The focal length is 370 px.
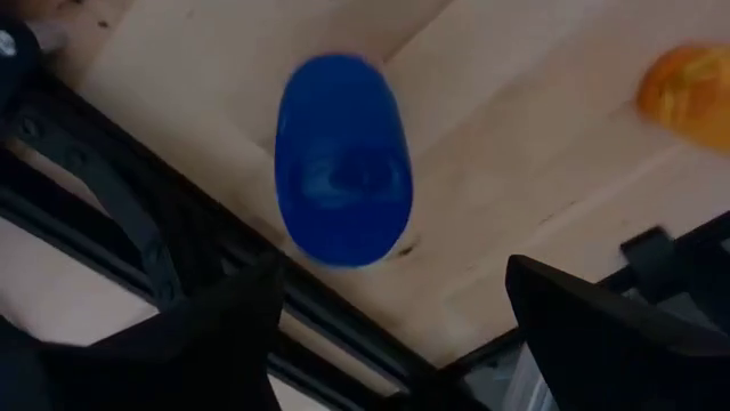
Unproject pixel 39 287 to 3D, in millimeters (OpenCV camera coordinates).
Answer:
(-212, 50, 236)

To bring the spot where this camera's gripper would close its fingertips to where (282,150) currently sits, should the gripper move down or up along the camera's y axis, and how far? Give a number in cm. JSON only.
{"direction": "up", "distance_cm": 3.6}

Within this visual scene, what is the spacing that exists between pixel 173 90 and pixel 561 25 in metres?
0.184

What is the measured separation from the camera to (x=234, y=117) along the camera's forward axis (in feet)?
0.606

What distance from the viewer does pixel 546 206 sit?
216 millimetres

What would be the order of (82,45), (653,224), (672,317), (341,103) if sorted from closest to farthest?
1. (672,317)
2. (341,103)
3. (82,45)
4. (653,224)

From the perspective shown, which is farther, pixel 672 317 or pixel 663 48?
pixel 663 48

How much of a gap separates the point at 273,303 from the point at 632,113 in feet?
0.654

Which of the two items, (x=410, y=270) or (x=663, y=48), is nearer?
(x=663, y=48)

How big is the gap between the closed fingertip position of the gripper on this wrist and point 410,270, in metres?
0.132

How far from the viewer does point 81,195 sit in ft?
0.646

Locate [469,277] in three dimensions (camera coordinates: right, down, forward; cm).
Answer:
(6.7, 4.5, 24.4)

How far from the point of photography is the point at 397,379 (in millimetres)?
272

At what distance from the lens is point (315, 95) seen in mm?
102

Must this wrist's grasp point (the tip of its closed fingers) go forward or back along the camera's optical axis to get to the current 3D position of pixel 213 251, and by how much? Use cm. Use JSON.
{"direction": "forward", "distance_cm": 7.5}

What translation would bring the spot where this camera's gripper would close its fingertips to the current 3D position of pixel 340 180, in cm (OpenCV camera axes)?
(-1.7, -2.7, -1.0)

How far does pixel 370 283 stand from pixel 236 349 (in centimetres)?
17.3

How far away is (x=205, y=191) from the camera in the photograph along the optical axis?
206 mm

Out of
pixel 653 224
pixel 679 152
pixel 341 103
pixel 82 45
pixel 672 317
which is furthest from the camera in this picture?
pixel 653 224

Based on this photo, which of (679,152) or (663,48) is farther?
(679,152)

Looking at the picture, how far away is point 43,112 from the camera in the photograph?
163 millimetres

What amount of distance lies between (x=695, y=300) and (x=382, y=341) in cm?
20.5

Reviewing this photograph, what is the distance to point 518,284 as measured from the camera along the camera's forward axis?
0.100 metres

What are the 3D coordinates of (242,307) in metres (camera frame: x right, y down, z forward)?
(-0.026, 0.021, 0.077)

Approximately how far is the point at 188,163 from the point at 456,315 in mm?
199

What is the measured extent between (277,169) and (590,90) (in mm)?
163

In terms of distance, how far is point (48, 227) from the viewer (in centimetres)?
19.3
